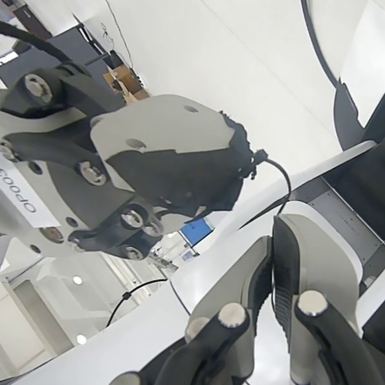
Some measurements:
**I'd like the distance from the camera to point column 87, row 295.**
It's roughly 5.94 meters from the lens.

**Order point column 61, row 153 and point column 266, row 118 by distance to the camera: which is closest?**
Pretty sure it's point column 61, row 153.

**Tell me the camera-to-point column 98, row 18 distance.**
It's roughly 4.01 meters from the lens.

